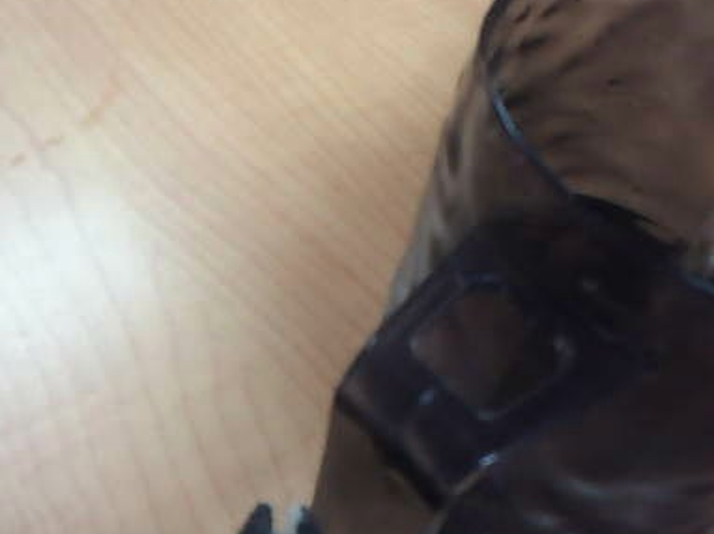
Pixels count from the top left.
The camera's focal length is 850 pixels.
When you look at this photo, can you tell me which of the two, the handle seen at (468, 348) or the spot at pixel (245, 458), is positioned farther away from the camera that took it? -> the spot at pixel (245, 458)
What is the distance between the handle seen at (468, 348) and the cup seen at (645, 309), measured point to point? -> 2.0 cm
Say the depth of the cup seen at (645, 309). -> 9.6 cm
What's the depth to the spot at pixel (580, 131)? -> 16.2 cm
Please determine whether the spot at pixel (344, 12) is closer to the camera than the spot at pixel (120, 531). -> no
